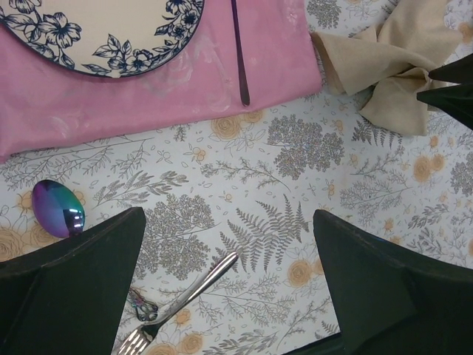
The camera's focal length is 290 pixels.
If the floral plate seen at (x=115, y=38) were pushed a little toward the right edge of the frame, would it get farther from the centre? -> No
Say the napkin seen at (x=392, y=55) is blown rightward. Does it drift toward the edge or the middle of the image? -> The edge
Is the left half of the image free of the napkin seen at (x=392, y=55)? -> Yes
